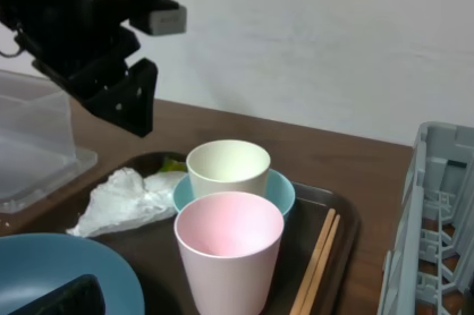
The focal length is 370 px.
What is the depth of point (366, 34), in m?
0.550
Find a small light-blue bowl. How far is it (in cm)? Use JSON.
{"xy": [279, 187], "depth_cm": 37.9}
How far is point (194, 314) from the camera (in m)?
0.291
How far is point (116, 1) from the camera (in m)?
0.302
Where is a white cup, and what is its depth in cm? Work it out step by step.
Pixel: (229, 162)
Edges: (188, 169), (269, 166)
Span in the image = √((269 − 188)² + (169 − 166)²) = 81 px
Real span ≈ 7.2 cm
Depth = focal length × real span / span in the image = 370 × 7.2 / 81 = 32.9 cm
